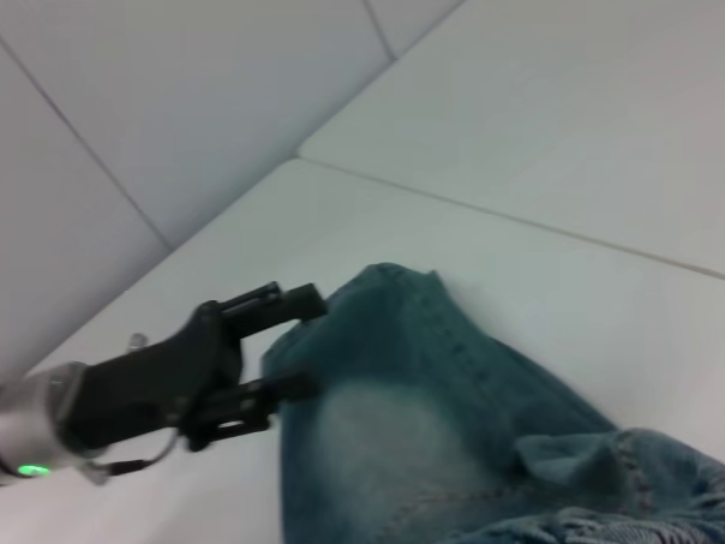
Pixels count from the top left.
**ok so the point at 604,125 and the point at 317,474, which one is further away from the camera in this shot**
the point at 604,125

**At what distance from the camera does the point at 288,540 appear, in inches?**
19 in

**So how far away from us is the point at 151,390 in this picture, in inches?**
16 in

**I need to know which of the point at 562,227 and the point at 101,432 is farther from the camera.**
the point at 562,227

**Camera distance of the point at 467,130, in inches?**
30 in

